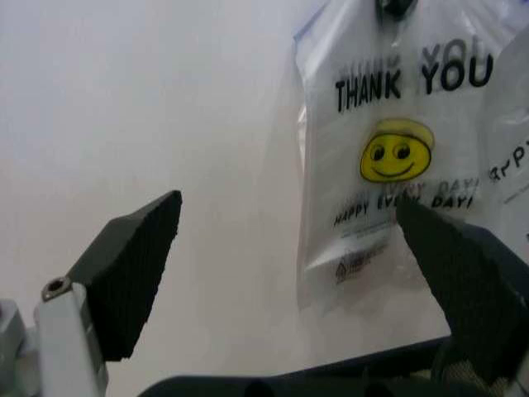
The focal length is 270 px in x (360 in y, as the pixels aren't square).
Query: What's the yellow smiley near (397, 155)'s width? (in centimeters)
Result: 9.8
